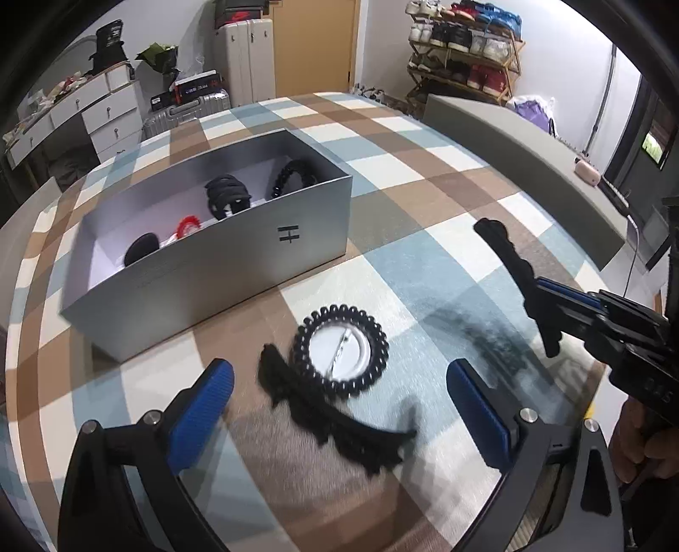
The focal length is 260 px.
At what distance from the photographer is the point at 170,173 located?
0.148m

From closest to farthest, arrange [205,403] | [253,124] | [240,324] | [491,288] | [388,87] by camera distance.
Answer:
[205,403], [240,324], [491,288], [253,124], [388,87]

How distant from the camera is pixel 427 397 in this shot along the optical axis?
130 mm

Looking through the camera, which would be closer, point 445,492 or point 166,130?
point 445,492

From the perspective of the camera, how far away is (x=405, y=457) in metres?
0.111

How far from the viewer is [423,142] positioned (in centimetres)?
32.2

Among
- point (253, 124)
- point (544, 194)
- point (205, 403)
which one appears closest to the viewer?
point (205, 403)

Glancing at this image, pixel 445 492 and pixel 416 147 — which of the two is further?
pixel 416 147

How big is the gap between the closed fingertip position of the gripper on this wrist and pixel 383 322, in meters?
0.040

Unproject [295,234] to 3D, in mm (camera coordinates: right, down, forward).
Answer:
(-25, -31, 142)

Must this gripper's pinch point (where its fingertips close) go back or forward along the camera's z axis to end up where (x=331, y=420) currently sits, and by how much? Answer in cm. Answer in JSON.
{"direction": "back", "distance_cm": 1.9}

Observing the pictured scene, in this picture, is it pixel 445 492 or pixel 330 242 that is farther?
pixel 330 242

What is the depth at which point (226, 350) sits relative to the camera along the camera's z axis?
0.460ft

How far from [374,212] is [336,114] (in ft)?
0.933

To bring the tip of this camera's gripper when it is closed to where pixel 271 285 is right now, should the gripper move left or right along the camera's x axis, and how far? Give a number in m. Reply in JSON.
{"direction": "left", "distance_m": 0.044}

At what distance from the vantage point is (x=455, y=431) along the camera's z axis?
11.9 centimetres

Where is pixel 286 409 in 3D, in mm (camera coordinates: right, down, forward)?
(-28, 62, 124)

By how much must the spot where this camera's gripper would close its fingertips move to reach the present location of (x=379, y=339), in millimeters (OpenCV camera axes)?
(22, -8, 11)

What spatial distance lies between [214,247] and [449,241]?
176 mm

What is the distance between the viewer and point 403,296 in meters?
0.168

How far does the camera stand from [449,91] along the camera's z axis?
1.107 meters

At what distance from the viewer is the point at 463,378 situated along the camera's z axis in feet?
0.301

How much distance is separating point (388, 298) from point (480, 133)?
1.200ft

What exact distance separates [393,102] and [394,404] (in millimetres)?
2074

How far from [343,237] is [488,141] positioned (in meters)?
0.347

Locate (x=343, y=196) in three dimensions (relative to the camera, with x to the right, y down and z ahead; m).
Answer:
(0.002, -0.053, 0.142)

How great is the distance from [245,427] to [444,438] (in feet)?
0.349
